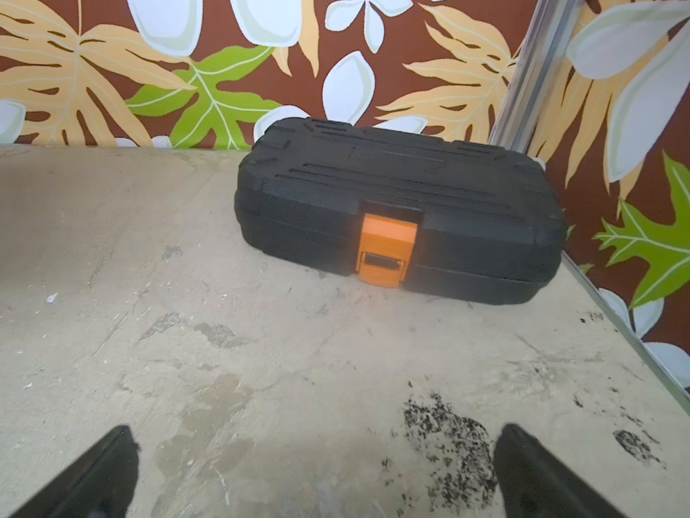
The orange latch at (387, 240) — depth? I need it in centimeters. Its depth is about 25.2 cm.
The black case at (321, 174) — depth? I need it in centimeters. Its depth is about 27.8 cm.
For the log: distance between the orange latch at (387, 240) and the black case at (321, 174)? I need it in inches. Looks like 2.7 in.
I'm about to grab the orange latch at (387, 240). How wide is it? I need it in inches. Roughly 1.4 in.
